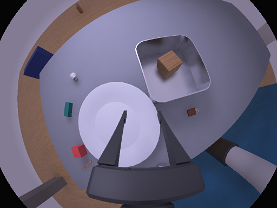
Q1. The bin at (180,79) from the bulb at (74,77), distance? Use centimeters. Number only.
A1. 32.5

Q2. The plate at (107,116) from the block at (169,64), distance? Use centimeters. Number only.
A2. 20.2

Q3. The cube at (79,151) from the plug at (193,111), distance? Use centimeters. Number only.
A3. 34.4

Q4. Pixel (167,85) from pixel (155,69), distance? Use centimeters. Number only.
A4. 5.5

